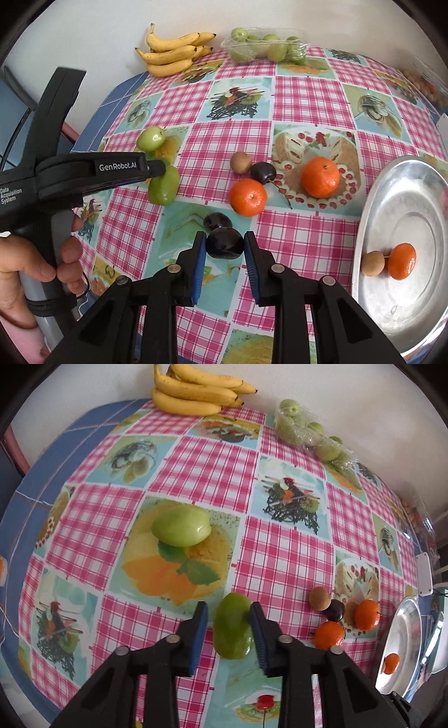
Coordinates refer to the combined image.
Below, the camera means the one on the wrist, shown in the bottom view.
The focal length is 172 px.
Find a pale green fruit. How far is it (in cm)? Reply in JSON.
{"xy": [181, 526], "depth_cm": 13.6}
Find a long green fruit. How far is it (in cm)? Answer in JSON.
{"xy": [233, 629], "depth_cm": 11.8}
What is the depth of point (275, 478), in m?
0.212
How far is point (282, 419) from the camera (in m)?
0.199
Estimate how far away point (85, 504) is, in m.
0.158
